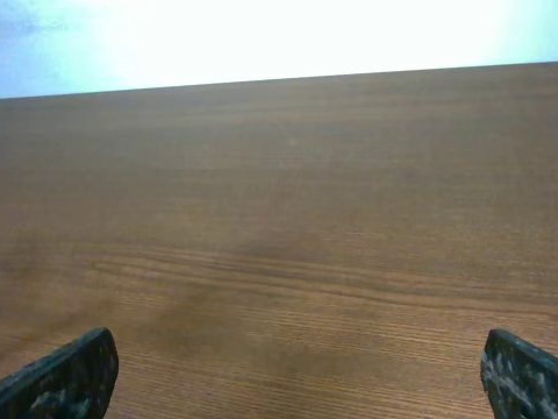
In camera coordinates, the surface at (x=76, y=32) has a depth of 676 millimetres.
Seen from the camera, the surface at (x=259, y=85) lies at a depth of 621 millimetres.
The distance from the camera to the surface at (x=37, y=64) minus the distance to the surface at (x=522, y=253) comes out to 465 millimetres.
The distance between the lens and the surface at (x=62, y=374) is 76 millimetres.
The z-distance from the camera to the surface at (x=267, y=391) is 241 millimetres.
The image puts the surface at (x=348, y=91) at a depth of 547 millimetres.
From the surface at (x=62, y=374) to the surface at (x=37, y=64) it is 847 millimetres.
